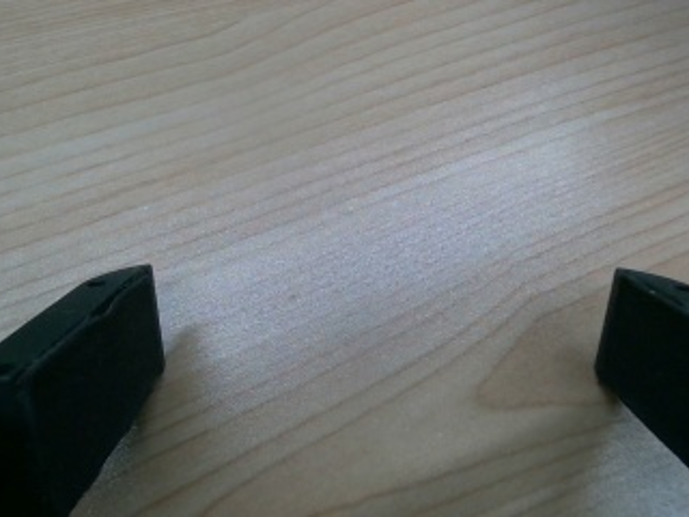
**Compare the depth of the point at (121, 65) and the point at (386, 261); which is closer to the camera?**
point at (386, 261)

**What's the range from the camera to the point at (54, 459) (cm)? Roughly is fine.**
6

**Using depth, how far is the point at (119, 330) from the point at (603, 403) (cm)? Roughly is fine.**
10

